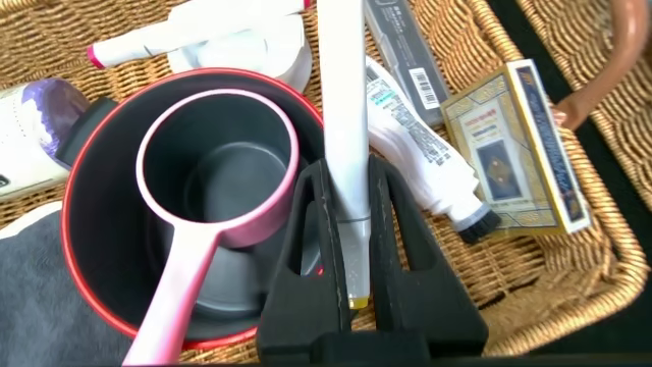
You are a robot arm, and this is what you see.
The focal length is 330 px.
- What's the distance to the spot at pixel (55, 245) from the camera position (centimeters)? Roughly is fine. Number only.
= 18
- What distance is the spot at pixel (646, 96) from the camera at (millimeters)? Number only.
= 217
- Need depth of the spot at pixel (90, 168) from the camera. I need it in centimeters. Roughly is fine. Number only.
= 17
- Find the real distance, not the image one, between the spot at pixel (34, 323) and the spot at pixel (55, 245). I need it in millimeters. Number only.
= 41
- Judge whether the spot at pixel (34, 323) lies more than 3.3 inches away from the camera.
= yes
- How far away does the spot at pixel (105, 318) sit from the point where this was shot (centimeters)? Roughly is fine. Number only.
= 15
